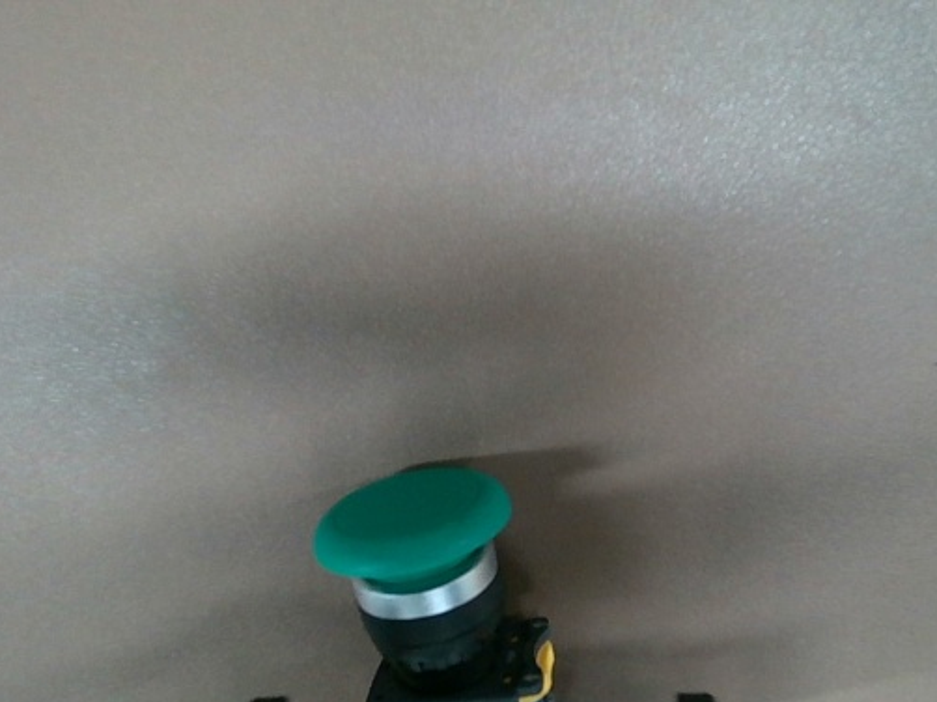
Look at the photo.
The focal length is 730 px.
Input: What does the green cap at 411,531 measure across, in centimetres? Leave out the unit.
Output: 4
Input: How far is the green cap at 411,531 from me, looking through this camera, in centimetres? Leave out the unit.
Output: 14
